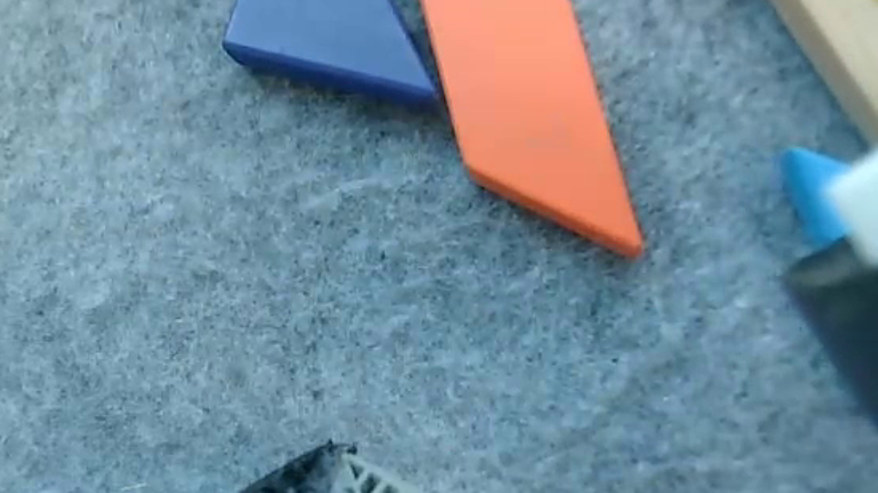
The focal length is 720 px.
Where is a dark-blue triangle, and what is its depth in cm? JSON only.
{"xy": [320, 26], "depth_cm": 13.9}
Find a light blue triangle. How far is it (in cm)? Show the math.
Location: (808, 169)
Edges: (811, 244), (815, 153)
Span in pixels = sqrt((815 - 811)^2 + (244 - 153)^2) = 91 px
Physical span: about 1.5 cm
Depth = focal length * physical span / span in pixels = 720 * 1.5 / 91 = 11.9 cm
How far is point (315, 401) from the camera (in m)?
0.144
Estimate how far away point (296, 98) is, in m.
0.150
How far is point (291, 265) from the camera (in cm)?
14.7
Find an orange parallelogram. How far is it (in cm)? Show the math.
Location: (503, 29)
Edges: (455, 134), (597, 91)
Span in pixels = sqrt((597 - 455)^2 + (134 - 91)^2) = 148 px
Physical span: about 2.5 cm
Depth = focal length * physical span / span in pixels = 720 * 2.5 / 148 = 12.2 cm
